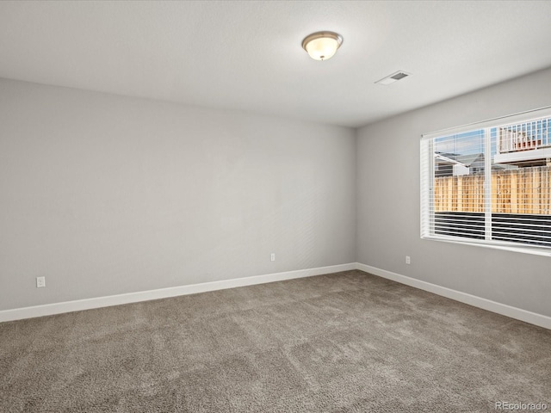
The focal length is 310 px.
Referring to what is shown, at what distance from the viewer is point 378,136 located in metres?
5.00

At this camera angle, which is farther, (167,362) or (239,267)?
(239,267)

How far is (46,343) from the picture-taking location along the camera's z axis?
270 centimetres

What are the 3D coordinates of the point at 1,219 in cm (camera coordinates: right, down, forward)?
(-289, 14, 321)

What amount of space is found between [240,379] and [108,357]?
1.14 metres

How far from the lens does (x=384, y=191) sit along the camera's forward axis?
4902mm

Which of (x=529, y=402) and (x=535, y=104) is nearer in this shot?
(x=529, y=402)

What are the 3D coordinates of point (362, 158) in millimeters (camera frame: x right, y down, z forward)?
(1521, -840, 5363)

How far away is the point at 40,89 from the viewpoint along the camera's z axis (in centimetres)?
336

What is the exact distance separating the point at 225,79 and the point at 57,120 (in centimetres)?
196

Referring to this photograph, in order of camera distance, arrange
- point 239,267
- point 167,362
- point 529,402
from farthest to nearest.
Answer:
point 239,267
point 167,362
point 529,402

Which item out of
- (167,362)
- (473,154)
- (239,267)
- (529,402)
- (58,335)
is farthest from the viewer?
(239,267)

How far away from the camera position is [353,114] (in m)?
4.58

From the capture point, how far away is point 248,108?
14.2ft

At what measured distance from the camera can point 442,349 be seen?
8.43 feet

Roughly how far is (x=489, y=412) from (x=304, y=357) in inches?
48.1

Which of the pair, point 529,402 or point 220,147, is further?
point 220,147

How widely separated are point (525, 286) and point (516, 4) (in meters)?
2.65

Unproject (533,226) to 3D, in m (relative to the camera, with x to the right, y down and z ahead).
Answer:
(2.72, 0.21, 3.22)

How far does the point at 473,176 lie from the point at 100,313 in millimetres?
4699

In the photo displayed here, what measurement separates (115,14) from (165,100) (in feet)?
6.01

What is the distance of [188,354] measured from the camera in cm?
250

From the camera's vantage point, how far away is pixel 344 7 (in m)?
2.06
